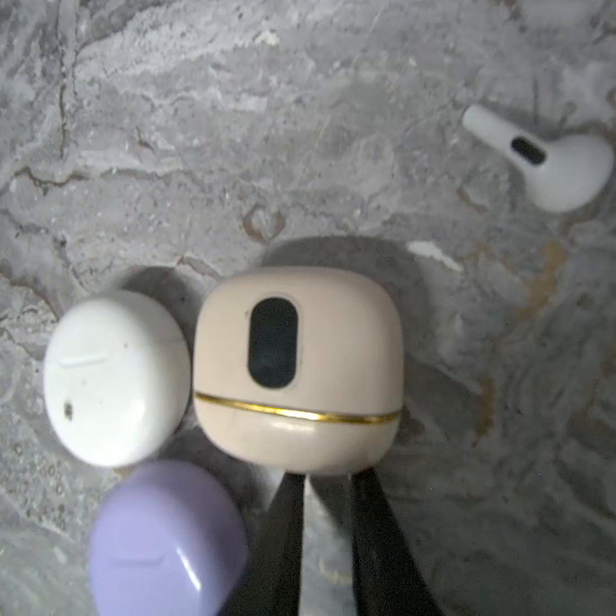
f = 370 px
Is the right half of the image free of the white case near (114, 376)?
Yes
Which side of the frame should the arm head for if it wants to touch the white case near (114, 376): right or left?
Left
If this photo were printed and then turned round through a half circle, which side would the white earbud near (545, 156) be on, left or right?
Left
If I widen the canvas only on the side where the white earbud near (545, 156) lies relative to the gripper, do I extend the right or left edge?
Right
